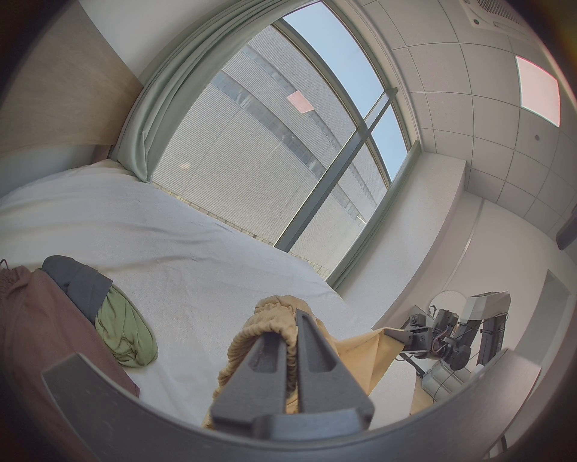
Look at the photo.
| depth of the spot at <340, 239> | 2.0 meters |
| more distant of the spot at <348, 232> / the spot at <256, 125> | the spot at <348, 232> |
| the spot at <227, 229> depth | 1.0 meters |
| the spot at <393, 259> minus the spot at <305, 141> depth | 0.5 meters |
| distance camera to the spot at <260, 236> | 1.5 meters |
